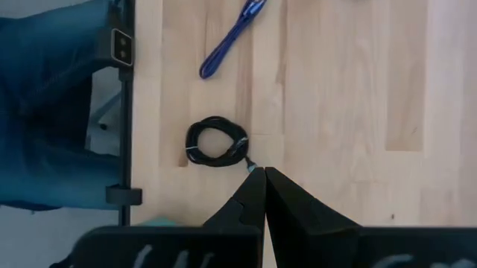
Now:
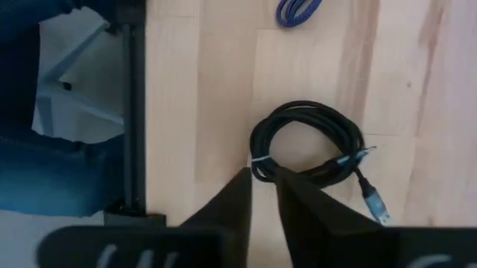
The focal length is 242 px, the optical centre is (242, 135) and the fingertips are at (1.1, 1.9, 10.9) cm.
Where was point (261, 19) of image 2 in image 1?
[192, 75]
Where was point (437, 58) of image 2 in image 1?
[287, 90]
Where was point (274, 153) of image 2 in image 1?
[201, 146]
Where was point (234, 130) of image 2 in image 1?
[179, 135]
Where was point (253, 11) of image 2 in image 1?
[188, 71]
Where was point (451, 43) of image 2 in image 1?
[293, 81]
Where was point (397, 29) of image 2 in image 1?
[263, 75]
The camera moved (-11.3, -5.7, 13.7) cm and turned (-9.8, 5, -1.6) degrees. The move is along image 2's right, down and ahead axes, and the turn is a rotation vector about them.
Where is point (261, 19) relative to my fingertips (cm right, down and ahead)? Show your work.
Match in image 1: (192, 75)
Lens distortion: small
With the camera's turn undone = (192, 75) rotated by (9.8, -5, 1.6) degrees = (168, 25)
Disparity in x = 168 - 261 = -93 px
Pixels from centre = 168 - 242 = -74 px
Depth = (focal length * move right - pixels from centre * move ahead) / disparity = (242 * (-11.3) - (-74) * 13.7) / (-93) = (-2734.6 - (-1013.8)) / (-93) = -1720.8 / (-93) = 18.5 cm
Right of the camera = (x - centre x) * depth / focal length = (261 - 242) * 18.5 / 242 = 1.5 cm
Down from the camera = (y - centre y) * depth / focal length = (19 - 135) * 18.5 / 242 = -8.9 cm
Offset = (right, down, depth) - fingertips = (1.5, -8.9, 18.5) - (1.1, 1.9, 10.9) = (0.4, -10.8, 7.6) cm
Would closing now pinch that exact spot? no
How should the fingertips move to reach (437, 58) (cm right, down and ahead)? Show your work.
Match in image 1: (287, 90)
Lens distortion: small
With the camera's turn undone = (287, 90) rotated by (9.8, -5, 1.6) degrees = (269, 47)
Disparity in x = 269 - 437 = -168 px
Pixels from centre = 269 - 242 = 27 px
Depth = (focal length * move right - pixels from centre * move ahead) / disparity = (242 * (-11.3) - 27 * 13.7) / (-168) = (-2734.6 - 369.9) / (-168) = -3104.5 / (-168) = 18.5 cm
Right of the camera: about 15.1 cm
Down from the camera: about -6.0 cm
Offset = (right, down, depth) - fingertips = (15.1, -6.0, 18.5) - (1.1, 1.9, 10.9) = (14.0, -7.9, 7.6) cm
Would closing now pinch that exact spot? no
